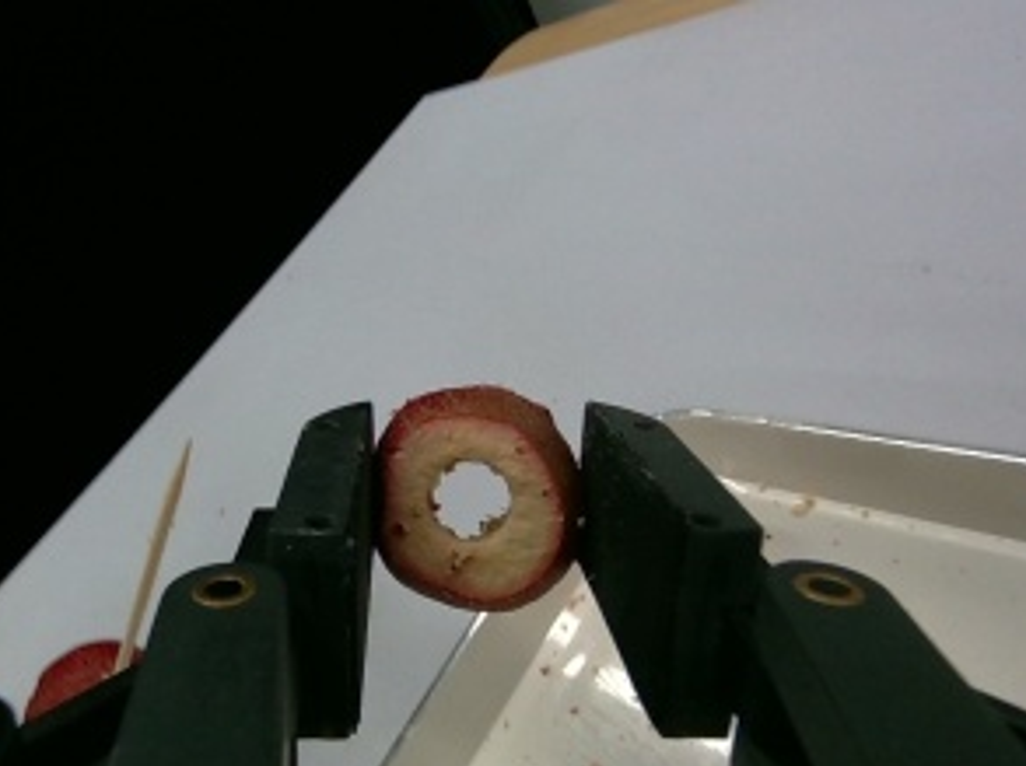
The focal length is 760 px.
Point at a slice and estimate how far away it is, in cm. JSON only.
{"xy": [477, 424], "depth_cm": 8.2}
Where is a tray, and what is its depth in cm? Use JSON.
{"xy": [1003, 540], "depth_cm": 14.3}
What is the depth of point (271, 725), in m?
0.052
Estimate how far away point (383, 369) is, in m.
0.337
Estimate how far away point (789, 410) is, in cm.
19.3
